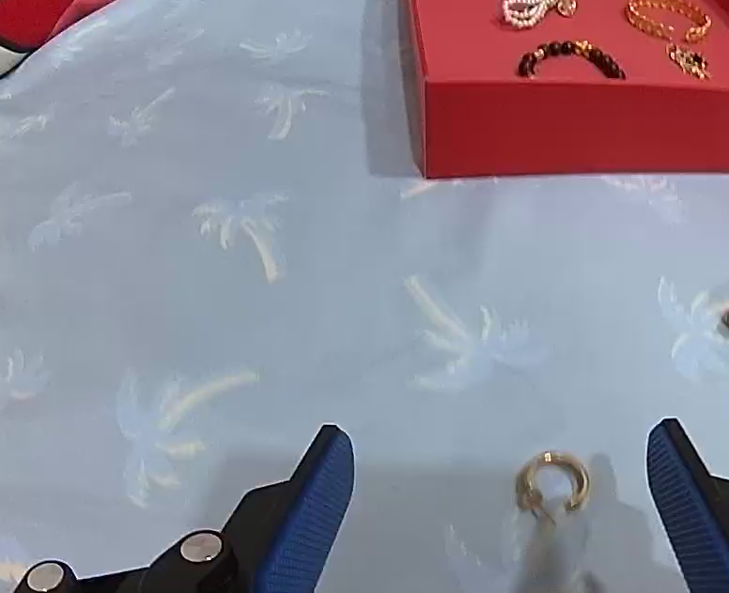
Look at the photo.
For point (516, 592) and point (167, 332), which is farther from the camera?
Point (167, 332) is further.
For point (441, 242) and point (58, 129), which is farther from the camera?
Point (58, 129) is further.
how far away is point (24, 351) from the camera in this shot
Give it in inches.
Point (24, 351) sits about 7.4 inches away.
